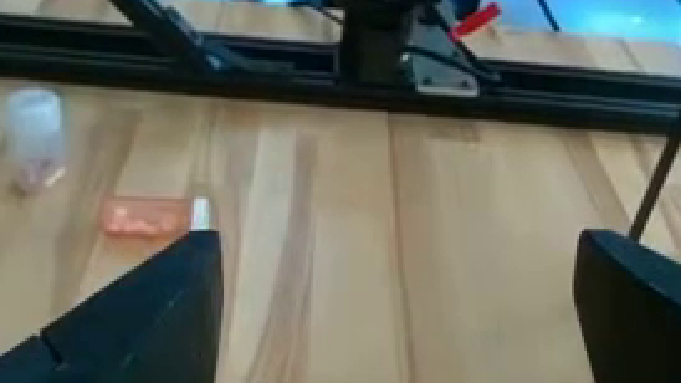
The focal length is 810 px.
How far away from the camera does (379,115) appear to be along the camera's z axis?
25.30 inches

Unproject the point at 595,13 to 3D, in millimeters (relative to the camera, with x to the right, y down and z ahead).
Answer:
(936, -655, 2923)

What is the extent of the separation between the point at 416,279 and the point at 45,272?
0.215 metres

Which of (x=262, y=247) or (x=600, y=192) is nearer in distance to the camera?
(x=262, y=247)

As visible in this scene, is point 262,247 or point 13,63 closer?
point 262,247

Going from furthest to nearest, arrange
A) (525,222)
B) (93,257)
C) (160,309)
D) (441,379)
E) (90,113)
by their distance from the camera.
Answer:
(90,113) > (525,222) > (93,257) > (441,379) > (160,309)

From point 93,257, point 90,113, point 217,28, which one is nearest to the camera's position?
point 93,257

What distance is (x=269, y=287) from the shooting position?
1.554 feet

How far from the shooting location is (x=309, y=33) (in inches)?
28.33

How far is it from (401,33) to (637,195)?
0.214m

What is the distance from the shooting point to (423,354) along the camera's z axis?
0.446 meters

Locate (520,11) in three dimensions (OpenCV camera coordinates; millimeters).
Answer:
(642, -644, 2840)

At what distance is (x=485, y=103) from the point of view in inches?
25.39

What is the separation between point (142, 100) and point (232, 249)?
7.36 inches

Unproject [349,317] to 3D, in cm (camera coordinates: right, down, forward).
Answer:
(0.5, 7.0, 46.2)

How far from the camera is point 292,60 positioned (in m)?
0.670

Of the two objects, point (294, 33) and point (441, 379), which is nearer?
point (441, 379)

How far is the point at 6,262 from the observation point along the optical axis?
0.467 meters

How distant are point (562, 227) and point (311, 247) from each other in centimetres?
17.4

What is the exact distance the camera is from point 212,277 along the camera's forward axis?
97mm

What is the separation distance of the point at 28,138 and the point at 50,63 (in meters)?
0.147

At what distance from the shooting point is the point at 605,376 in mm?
99

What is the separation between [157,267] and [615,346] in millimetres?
54
